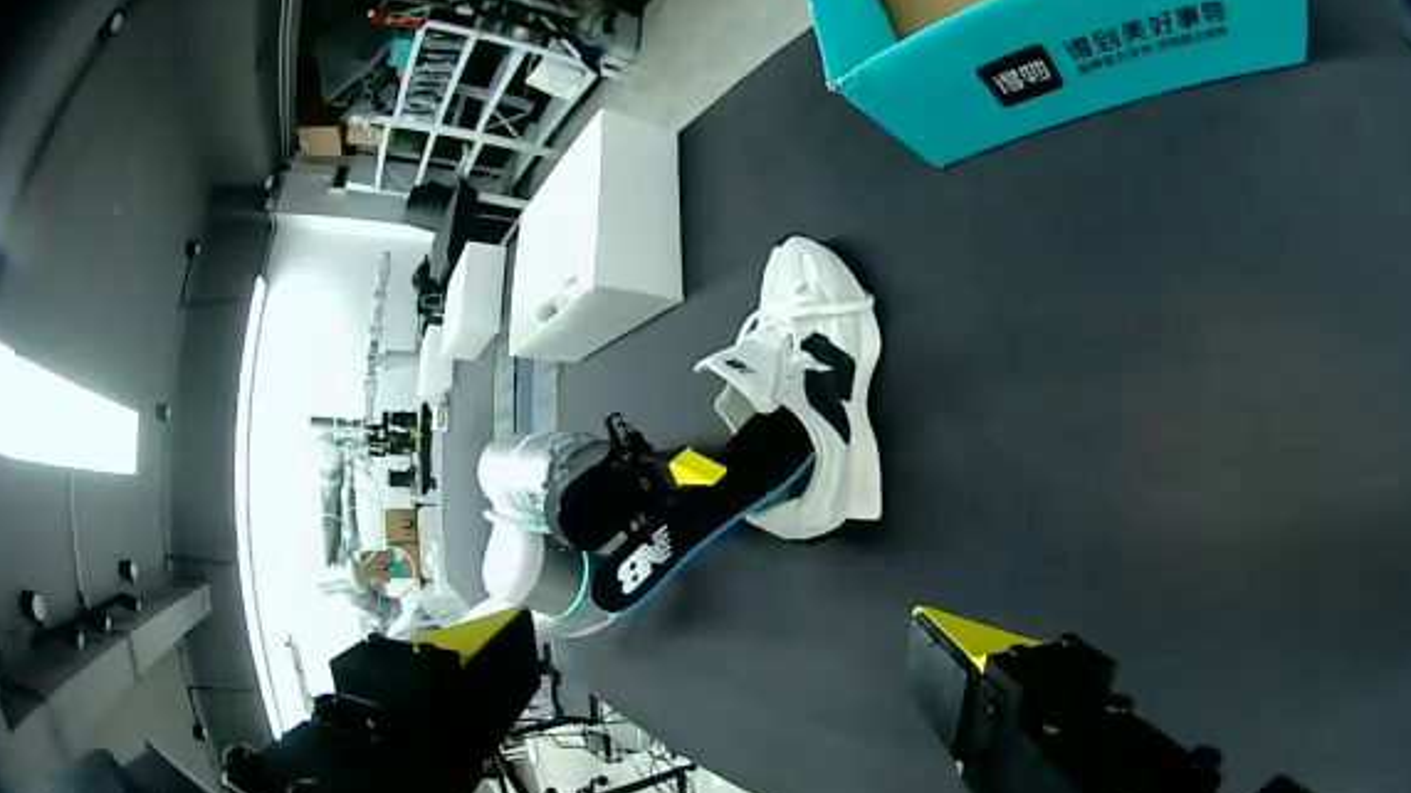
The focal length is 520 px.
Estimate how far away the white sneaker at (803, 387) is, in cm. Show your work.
Physical span ≈ 14.7 cm
Edges: (718, 412), (875, 366)
Apparent span = √((875 - 718)² + (412 - 366)²) = 164 px
Distance from the camera = focal length × physical span / apparent span = 520 × 14.7 / 164 = 46.6 cm
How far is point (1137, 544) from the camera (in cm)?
27.3
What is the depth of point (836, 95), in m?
0.50
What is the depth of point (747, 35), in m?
1.85
